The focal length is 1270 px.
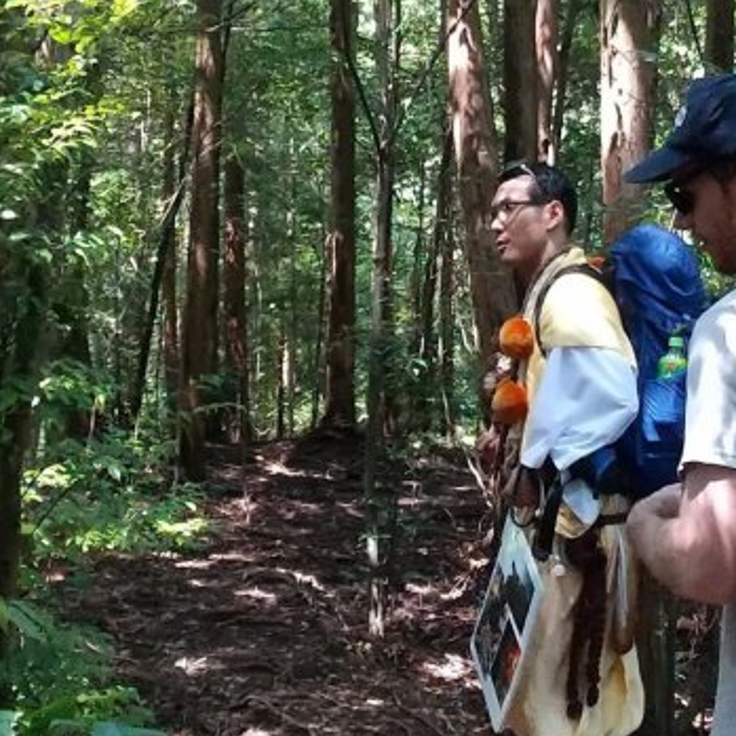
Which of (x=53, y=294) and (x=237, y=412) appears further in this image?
(x=237, y=412)

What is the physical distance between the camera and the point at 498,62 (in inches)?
695

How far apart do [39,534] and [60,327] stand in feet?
3.30

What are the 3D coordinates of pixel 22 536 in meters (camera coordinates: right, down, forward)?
(-1.42, 0.69, 5.36)

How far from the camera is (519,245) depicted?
4163mm

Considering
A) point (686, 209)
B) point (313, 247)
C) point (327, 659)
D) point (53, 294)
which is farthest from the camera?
point (313, 247)

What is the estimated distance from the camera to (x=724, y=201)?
205 cm

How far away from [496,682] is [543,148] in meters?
7.61

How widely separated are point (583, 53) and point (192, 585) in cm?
928

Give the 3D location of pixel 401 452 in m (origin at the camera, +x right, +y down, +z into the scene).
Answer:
(0.23, 0.57, 8.67)

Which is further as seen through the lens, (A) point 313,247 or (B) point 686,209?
(A) point 313,247

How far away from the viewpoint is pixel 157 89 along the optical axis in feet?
50.2

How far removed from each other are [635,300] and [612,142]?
336cm

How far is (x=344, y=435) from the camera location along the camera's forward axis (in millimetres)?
14678

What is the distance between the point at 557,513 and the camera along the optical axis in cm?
383

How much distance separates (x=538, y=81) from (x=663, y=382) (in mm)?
8942

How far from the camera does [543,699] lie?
3.96 meters

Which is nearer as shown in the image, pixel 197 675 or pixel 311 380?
pixel 197 675

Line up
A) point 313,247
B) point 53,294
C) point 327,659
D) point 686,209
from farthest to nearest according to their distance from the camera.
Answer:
1. point 313,247
2. point 327,659
3. point 53,294
4. point 686,209

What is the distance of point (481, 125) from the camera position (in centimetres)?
959

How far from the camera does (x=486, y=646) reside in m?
4.26

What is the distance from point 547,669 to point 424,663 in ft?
12.3

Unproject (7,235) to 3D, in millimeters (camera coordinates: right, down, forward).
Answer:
(-1252, -465, 4439)
